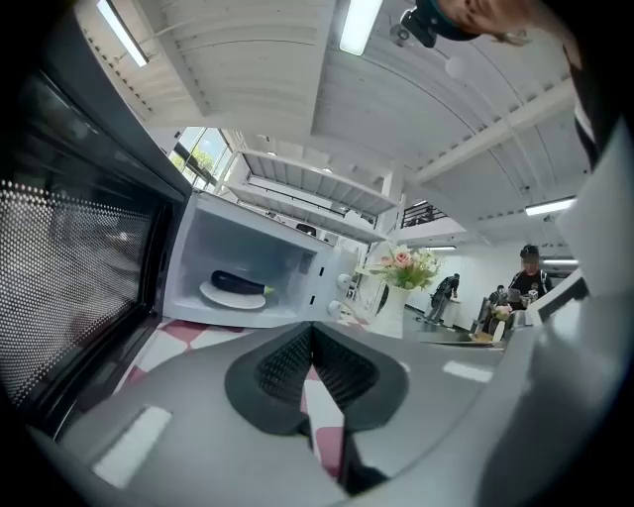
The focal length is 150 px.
**Using depth, how far is the surface at column 393, row 136 from the eggplant @ column 239, row 281, in meters?**
2.44

**Using depth, how far is the surface at column 317, row 193 from the surface at column 350, row 297, in meters?**
1.53

**Using depth, how far is the surface at column 281, row 161 from the surface at column 362, row 199, in meters?**
1.02

**Using depth, how far is the surface at column 334, row 221 from the surface at column 187, row 256, in meters?**
1.41

